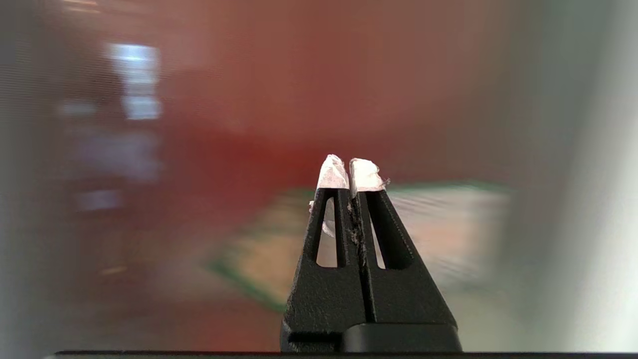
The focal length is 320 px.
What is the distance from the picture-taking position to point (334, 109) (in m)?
0.274

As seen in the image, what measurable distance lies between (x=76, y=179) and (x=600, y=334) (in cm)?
60.3

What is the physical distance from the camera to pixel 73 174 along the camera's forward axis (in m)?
0.247

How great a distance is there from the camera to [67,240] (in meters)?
0.258

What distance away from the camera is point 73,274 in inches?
10.36

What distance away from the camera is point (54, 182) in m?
0.246

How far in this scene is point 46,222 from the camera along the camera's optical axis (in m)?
0.251

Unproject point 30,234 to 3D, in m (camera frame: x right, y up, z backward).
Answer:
(-0.230, -0.043, -0.250)

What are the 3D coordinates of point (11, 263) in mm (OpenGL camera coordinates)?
(-246, -66, -252)

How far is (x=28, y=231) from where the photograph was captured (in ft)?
0.819

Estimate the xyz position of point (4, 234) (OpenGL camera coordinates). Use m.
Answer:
(-0.245, -0.042, -0.245)

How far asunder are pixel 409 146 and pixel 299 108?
0.100 meters

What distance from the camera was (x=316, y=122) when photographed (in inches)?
10.83

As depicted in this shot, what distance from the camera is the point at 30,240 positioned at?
25.1cm
